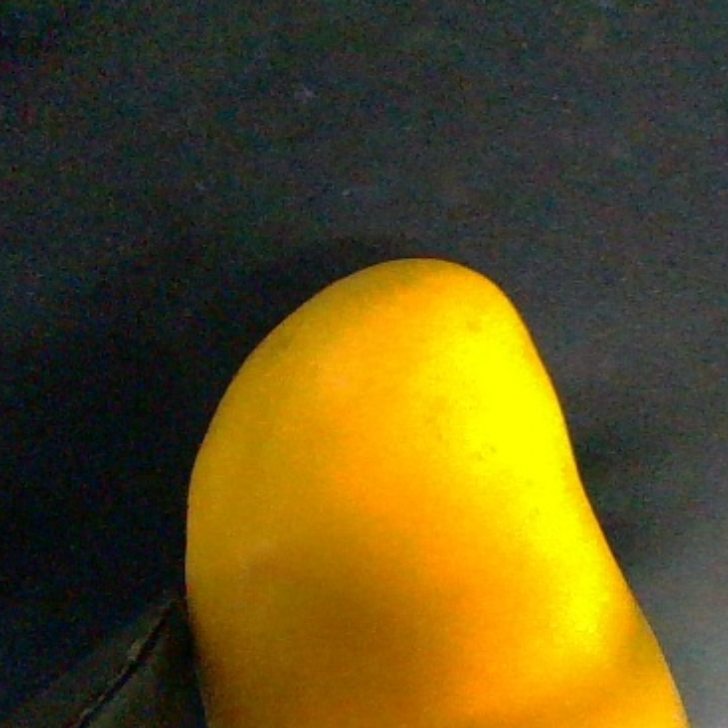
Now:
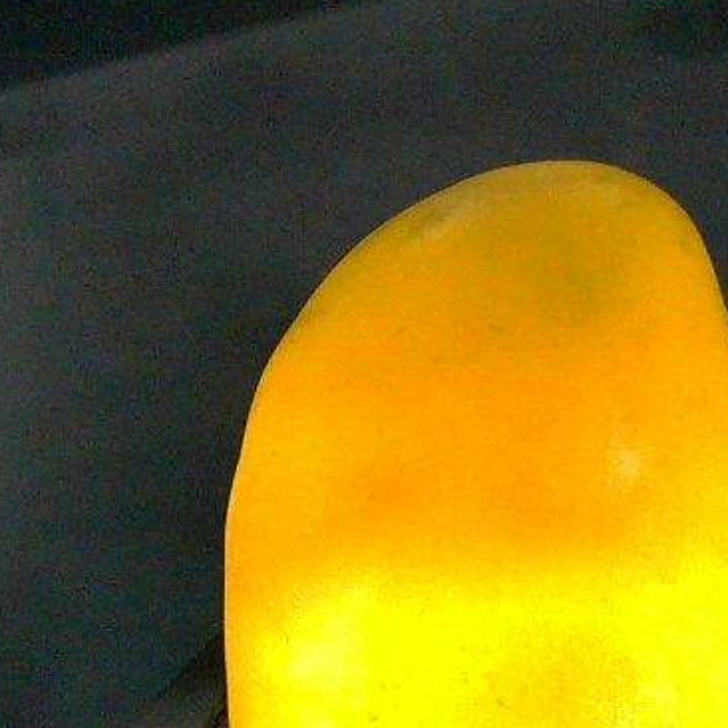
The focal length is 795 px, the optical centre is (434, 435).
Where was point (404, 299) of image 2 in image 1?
moved
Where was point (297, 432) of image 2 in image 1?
moved
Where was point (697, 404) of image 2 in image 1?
moved
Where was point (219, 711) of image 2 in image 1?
on the gripper
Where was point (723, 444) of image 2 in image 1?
moved
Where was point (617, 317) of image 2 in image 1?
moved
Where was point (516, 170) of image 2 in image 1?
moved
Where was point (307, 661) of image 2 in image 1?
moved
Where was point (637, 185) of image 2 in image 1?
moved
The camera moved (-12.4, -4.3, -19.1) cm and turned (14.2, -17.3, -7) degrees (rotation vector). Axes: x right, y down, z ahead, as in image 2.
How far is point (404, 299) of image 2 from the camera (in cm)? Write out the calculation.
In image 1: it moved, so can't triangulate
Depth ≈ 7.6 cm
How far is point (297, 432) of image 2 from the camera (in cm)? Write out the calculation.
In image 1: it moved, so can't triangulate
Depth ≈ 7.5 cm
